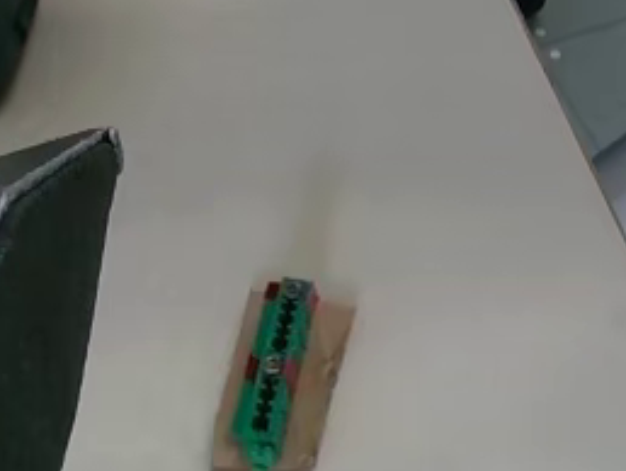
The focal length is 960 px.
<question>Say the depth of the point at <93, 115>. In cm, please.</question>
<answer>30.7 cm</answer>
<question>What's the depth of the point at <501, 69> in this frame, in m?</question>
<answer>0.295 m</answer>
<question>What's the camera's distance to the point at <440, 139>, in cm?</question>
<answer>28.5 cm</answer>
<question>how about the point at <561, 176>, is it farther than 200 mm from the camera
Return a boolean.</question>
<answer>true</answer>
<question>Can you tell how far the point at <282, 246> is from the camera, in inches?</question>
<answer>10.8 in</answer>
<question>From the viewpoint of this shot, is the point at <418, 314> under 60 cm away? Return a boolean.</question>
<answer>true</answer>
